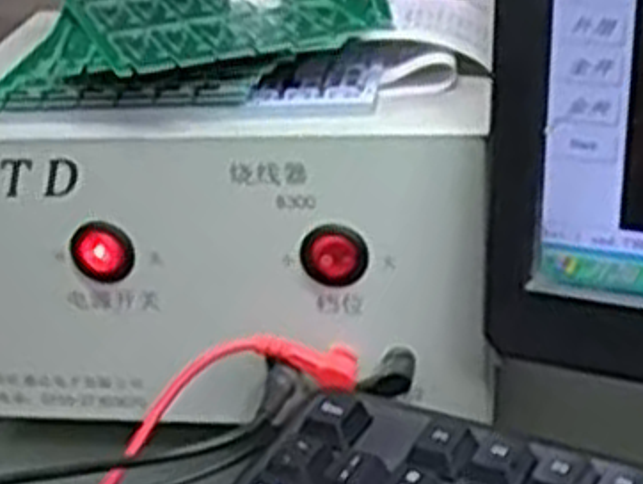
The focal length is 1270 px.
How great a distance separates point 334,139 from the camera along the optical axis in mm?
400

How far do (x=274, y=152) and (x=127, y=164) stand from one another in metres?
0.050

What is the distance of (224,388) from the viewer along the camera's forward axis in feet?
1.513

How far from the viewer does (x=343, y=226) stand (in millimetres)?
415

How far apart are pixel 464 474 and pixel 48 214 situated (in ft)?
0.544

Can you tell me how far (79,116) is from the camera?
42.2cm

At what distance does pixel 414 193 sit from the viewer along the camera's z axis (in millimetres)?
406

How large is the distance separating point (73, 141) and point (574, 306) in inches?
6.71

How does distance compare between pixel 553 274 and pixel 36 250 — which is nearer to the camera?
pixel 553 274

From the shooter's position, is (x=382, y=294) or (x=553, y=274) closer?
(x=553, y=274)

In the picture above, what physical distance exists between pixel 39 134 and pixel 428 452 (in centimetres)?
16.4

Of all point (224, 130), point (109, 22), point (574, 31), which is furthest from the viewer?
point (109, 22)

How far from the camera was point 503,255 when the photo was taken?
382mm

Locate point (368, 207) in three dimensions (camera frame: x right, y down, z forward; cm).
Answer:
(1.5, -1.1, 41.0)

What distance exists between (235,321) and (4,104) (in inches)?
4.47

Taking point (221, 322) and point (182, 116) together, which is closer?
point (182, 116)

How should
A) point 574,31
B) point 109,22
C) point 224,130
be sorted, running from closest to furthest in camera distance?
point 574,31 → point 224,130 → point 109,22

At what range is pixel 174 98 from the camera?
1.375 feet

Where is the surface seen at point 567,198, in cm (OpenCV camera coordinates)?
(7.1, -1.2, 37.1)

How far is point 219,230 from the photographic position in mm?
439

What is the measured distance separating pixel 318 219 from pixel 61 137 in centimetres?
8.9

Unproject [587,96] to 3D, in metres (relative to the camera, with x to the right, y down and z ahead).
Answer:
(0.074, -0.040, 0.361)

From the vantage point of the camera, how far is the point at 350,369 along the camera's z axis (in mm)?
431
